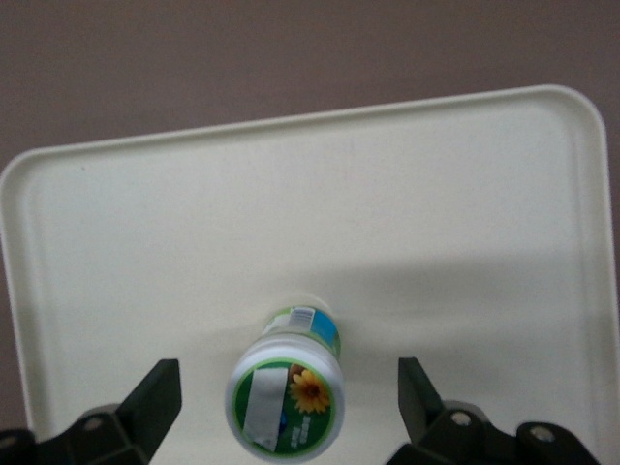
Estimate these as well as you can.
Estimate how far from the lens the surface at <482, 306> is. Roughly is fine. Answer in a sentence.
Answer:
The surface at <482, 306> appears at a camera distance of 24 centimeters.
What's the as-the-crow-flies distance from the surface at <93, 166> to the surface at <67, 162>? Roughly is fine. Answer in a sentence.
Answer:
The straight-line distance between the surface at <93, 166> and the surface at <67, 162> is 2 centimeters.
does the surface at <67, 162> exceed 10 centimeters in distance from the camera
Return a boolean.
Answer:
true
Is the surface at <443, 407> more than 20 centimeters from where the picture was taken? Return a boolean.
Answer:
false
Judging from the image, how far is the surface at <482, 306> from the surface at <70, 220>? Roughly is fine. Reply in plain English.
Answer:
Straight-line distance, the surface at <482, 306> to the surface at <70, 220>: 29 centimeters.
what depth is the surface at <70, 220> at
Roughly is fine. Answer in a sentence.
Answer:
The estimated depth of the surface at <70, 220> from the camera is 26 centimeters.
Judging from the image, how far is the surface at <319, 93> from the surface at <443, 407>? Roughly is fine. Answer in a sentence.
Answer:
A string stretched from the surface at <319, 93> to the surface at <443, 407> would measure 20 centimeters.
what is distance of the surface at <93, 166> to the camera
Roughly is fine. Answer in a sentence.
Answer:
Seen from the camera, the surface at <93, 166> lies at a depth of 26 centimeters.
